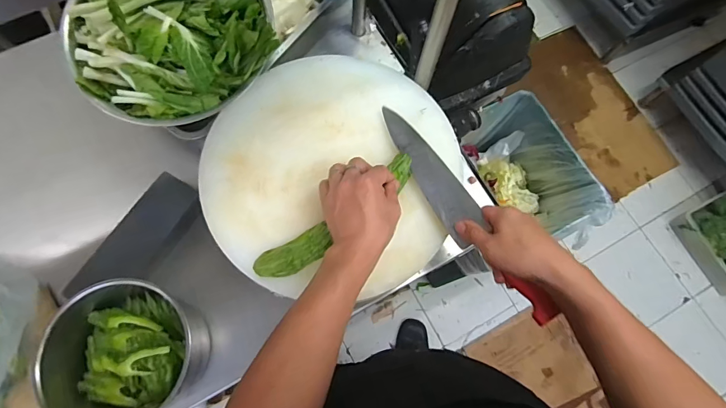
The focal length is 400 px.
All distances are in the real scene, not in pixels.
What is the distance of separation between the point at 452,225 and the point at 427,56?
0.778 ft

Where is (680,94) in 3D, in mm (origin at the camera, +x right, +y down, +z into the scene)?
(1188, -411, 1489)

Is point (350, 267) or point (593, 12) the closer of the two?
point (350, 267)

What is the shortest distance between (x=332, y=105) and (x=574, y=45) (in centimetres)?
167.4

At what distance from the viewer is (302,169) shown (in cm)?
55.7

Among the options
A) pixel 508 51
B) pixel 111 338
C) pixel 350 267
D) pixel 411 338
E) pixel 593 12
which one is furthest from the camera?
pixel 593 12

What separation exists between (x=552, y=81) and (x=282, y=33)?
145.1 cm

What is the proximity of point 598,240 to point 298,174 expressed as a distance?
4.795 ft

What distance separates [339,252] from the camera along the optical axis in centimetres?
44.0

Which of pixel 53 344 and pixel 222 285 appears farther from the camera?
pixel 222 285

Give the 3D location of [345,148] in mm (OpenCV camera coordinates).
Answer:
(-24, -79, 563)

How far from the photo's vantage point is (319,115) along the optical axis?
57.7 centimetres

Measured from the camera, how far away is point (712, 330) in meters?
1.51

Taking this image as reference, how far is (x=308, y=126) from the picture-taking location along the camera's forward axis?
572mm

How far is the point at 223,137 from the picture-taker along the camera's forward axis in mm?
554

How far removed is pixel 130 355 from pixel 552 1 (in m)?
2.20

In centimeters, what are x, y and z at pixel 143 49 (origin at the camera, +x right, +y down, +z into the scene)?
(-30.7, -21.6, 55.7)

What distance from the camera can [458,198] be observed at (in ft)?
1.71

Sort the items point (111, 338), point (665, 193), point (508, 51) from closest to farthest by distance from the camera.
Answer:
point (111, 338) → point (508, 51) → point (665, 193)

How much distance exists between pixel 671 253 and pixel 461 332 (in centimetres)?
89.7

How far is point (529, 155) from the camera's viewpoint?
43.03 inches

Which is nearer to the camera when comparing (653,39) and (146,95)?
(146,95)

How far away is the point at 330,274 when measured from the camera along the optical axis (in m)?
0.42
